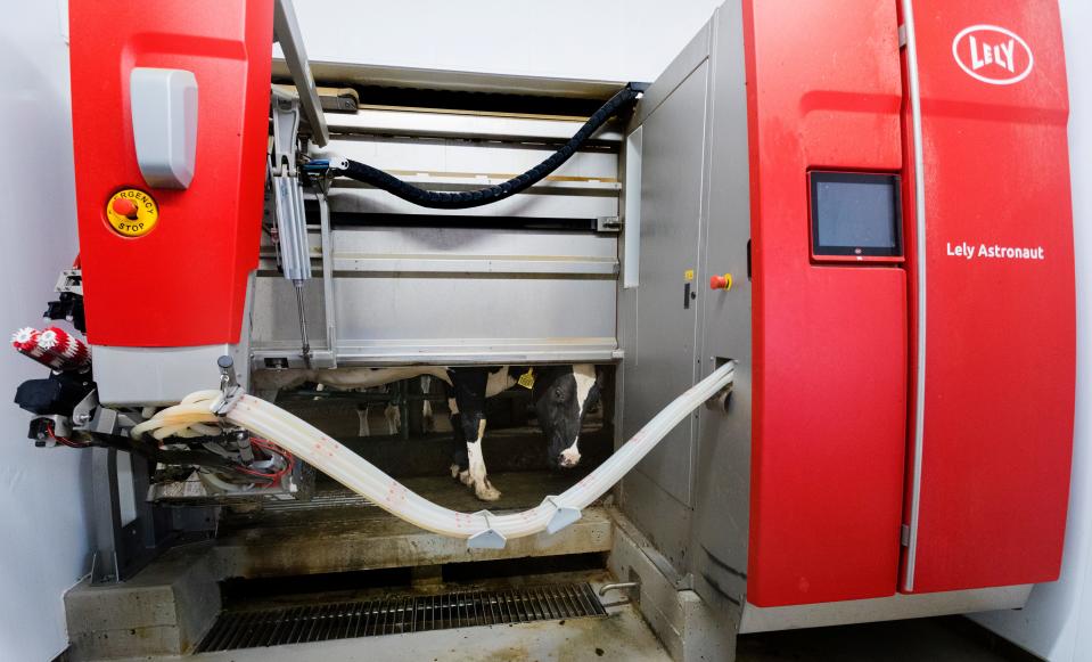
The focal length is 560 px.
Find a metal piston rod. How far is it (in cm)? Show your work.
Pixel: (290, 205)
Edges: (277, 89), (309, 367)
Size in the image = √((309 - 277)² + (367 - 89)²) = 280 px
Real size ≈ 72.4 cm
Distance = focal length × real size / size in the image = 560 × 72.4 / 280 = 144.8 cm
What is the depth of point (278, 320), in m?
1.872
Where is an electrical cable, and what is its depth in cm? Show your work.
Pixel: (484, 193)
Edges: (306, 169), (638, 97)
Size in the image = √((638 - 306)² + (169 - 97)²) = 340 px
Real size ≈ 108.3 cm
Distance = focal length × real size / size in the image = 560 × 108.3 / 340 = 178.4 cm
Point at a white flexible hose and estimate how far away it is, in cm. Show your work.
Pixel: (410, 499)
Edges: (132, 435), (720, 390)
Size in the image = √((720 - 132)² + (435 - 390)²) = 590 px
Real size ≈ 128.9 cm
Distance = focal length × real size / size in the image = 560 × 128.9 / 590 = 122.3 cm
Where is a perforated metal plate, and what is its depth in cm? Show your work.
Pixel: (399, 616)
Edges: (197, 647), (597, 596)
Size in the image = √((597 - 197)² + (647 - 596)²) = 403 px
Real size ≈ 124.9 cm
Distance = focal length × real size / size in the image = 560 × 124.9 / 403 = 173.6 cm
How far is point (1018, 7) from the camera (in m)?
1.221
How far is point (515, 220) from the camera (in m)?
1.979
